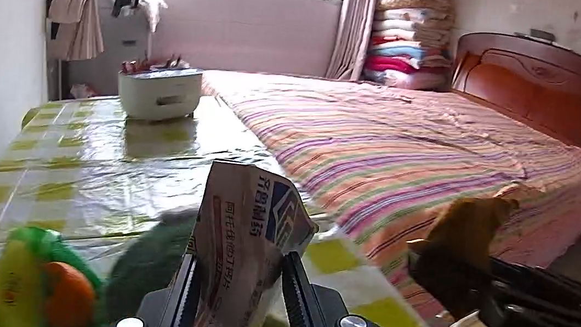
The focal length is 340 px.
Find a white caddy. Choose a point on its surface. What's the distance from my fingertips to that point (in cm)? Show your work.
Where the fingertips would meet: pixel (240, 264), depth ≈ 13.1 cm
White caddy: pixel (159, 92), depth ≈ 75.0 cm
Ahead = object depth − fingertip depth = 75.0 − 13.1 = 61.9 cm
Right of the fingertips ≈ -18.8 cm
Down from the fingertips ≈ -22.9 cm
Straight-line distance = √(ahead² + right² + down²) = √(61.9² + (-18.8)² + (-22.9)²) = 68.6 cm
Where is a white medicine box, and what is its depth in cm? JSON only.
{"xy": [236, 243], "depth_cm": 11.0}
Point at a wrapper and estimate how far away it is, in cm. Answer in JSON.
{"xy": [474, 224], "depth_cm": 13.9}
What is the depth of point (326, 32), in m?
2.875
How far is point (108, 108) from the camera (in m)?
0.875
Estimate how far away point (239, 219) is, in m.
0.110
